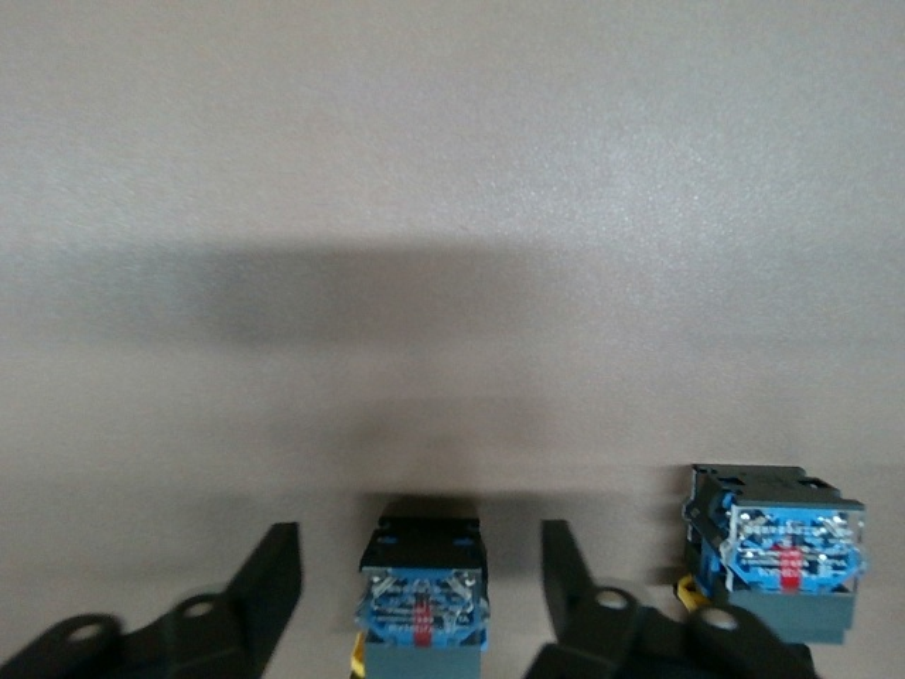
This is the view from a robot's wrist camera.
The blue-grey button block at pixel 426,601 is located 0.8 in from the end effector's fingertips.
